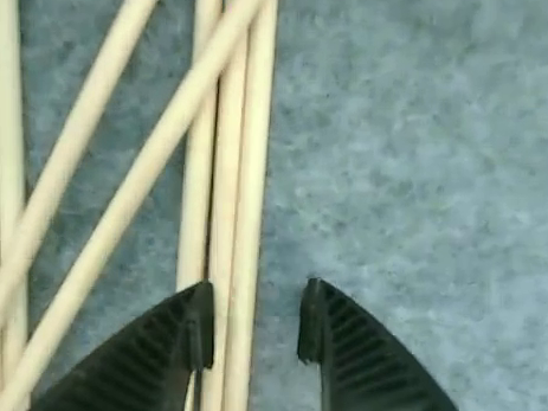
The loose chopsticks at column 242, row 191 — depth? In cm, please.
About 12.2 centimetres
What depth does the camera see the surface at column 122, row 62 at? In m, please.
About 0.116 metres
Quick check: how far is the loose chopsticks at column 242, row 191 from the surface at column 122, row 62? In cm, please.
About 3.9 centimetres
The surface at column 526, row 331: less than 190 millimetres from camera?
Yes
